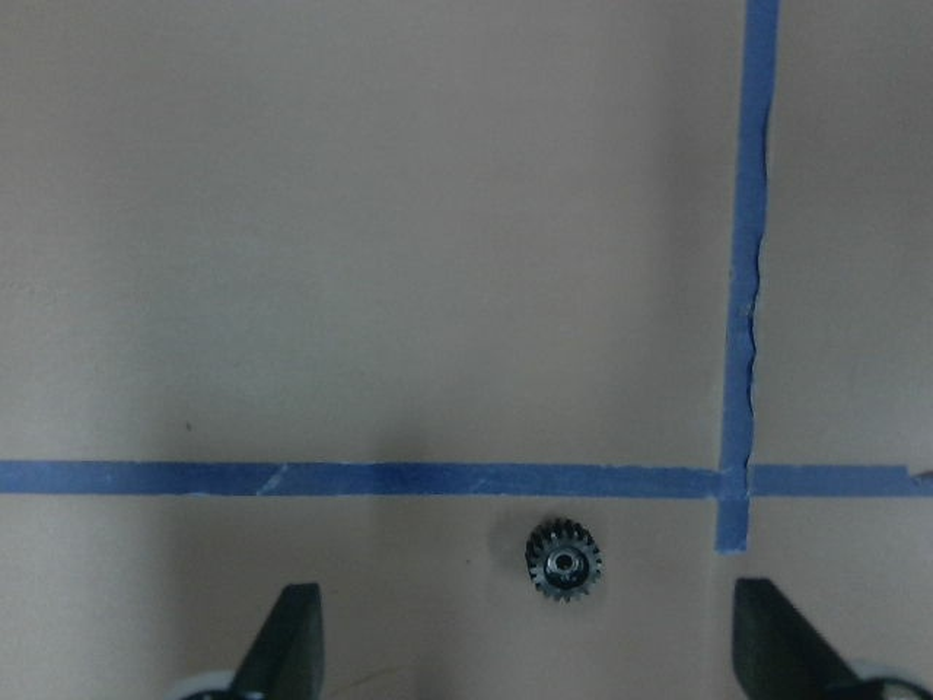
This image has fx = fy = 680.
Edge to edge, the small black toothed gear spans 1.9 cm.
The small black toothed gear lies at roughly 17.9 cm from the camera.
